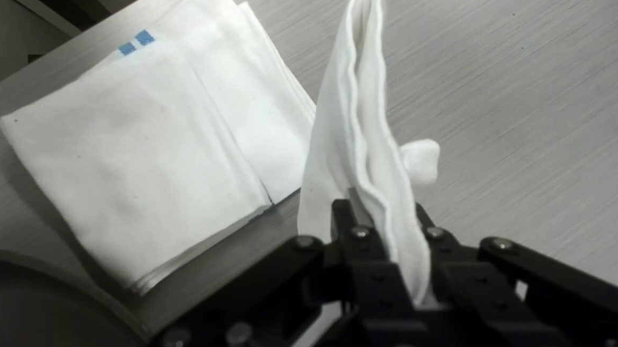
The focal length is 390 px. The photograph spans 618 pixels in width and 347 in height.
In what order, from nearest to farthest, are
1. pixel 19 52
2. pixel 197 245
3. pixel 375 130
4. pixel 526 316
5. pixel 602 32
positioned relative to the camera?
pixel 526 316
pixel 375 130
pixel 197 245
pixel 602 32
pixel 19 52

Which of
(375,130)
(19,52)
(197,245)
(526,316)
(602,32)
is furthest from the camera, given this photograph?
(19,52)

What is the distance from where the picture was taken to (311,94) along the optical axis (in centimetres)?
31.0

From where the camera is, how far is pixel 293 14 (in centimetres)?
31.0

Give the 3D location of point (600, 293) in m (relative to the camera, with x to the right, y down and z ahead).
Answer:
(0.075, 0.031, 0.103)

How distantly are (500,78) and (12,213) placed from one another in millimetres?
398

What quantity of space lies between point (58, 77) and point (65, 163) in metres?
0.074

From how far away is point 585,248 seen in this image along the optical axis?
0.333 meters

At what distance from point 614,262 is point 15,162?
0.489 m

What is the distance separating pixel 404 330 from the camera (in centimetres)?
7.9

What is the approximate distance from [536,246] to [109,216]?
0.335 metres

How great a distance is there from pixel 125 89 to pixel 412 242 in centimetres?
23.8

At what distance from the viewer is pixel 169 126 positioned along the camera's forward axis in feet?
0.931

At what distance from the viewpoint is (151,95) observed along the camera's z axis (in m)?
0.282

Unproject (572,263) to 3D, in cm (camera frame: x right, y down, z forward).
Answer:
(22.0, 7.6, 33.1)

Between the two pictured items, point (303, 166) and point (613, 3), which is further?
point (613, 3)

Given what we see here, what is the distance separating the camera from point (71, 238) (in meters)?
0.294

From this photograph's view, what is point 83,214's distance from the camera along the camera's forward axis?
27.4cm

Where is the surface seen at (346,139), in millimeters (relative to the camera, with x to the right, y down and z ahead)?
(14, -13, 153)

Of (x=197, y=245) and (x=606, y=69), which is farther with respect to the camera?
(x=606, y=69)

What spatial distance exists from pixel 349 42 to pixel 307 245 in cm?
8.4

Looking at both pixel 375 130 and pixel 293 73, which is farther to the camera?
pixel 293 73

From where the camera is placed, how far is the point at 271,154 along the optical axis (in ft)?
0.972
